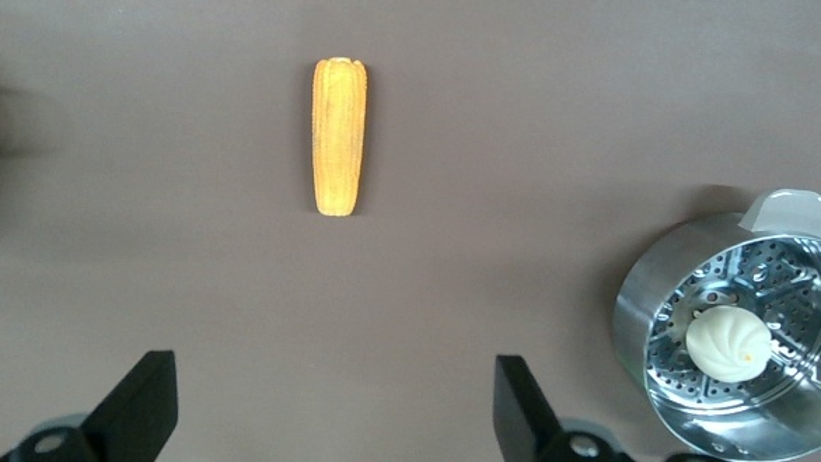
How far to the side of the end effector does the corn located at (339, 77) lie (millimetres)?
20 millimetres to the left
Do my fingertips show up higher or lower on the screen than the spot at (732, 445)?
higher
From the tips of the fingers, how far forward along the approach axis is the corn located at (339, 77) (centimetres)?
35.4 centimetres
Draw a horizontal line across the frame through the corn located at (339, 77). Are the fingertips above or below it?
below
